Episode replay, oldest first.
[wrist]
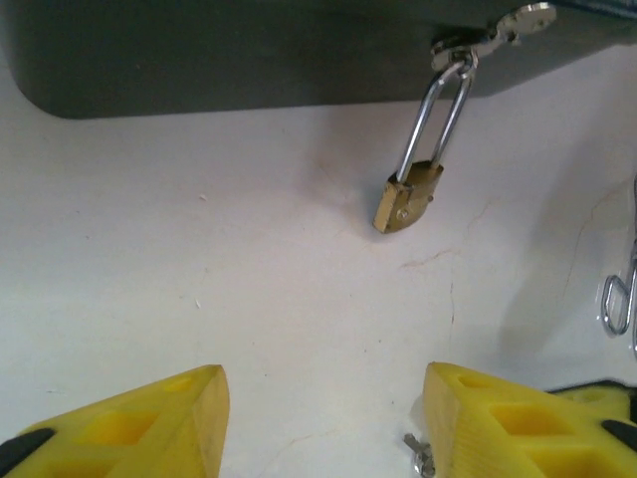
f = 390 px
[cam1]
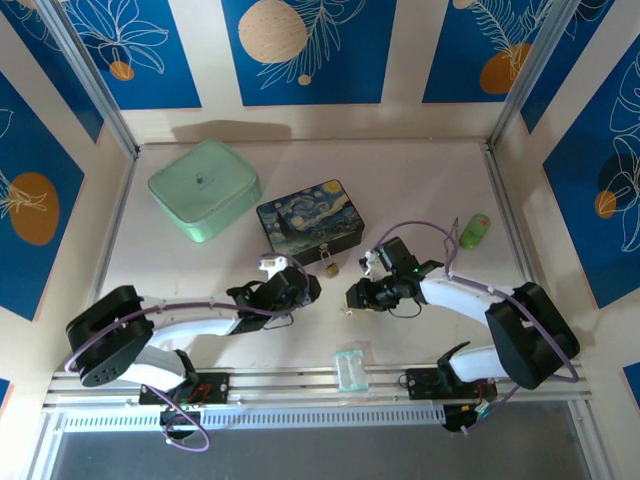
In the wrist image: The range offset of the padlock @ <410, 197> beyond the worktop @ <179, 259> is 3.2 cm.
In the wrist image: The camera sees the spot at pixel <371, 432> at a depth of 16.8 cm.
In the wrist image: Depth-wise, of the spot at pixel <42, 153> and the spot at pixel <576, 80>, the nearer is the spot at pixel <42, 153>.
